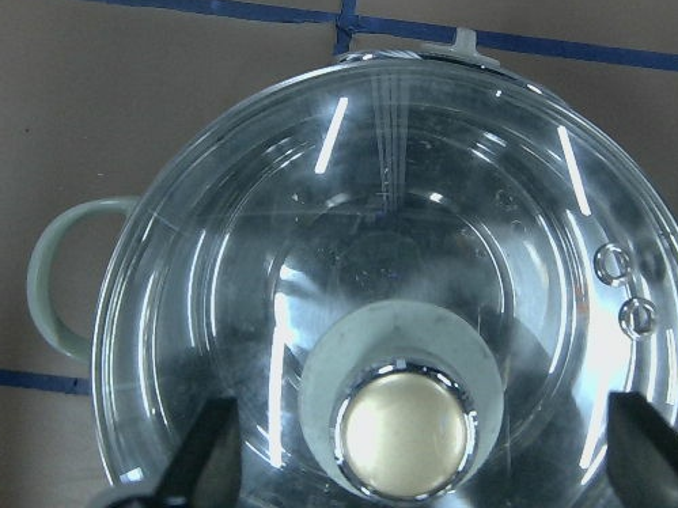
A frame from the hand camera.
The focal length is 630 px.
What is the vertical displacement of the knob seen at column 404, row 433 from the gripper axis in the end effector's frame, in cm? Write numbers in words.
two centimetres down
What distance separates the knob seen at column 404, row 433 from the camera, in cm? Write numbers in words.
nineteen centimetres
